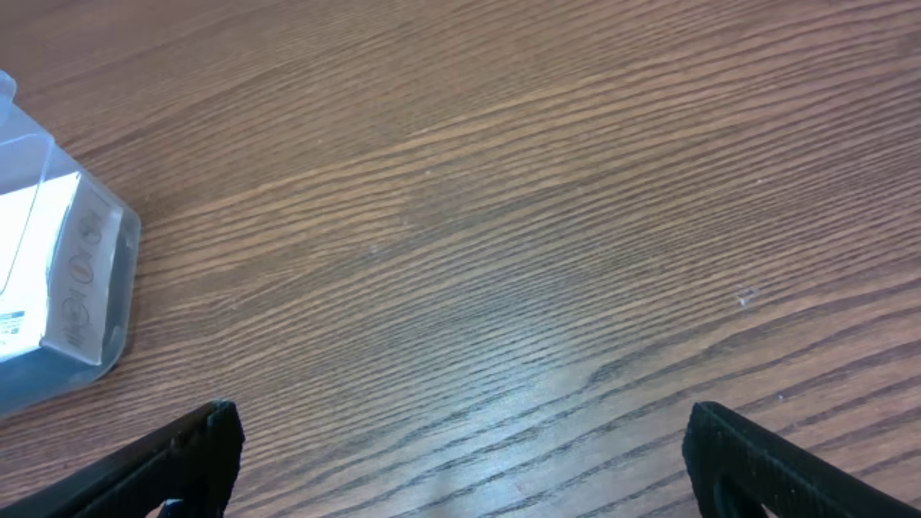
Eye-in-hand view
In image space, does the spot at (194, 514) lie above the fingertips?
No.
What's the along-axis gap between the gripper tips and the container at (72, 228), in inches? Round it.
I'd say 6 inches.
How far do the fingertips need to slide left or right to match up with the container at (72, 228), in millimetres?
Best guess: 194 millimetres to the left.
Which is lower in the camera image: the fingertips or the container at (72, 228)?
The fingertips are lower in the camera image.
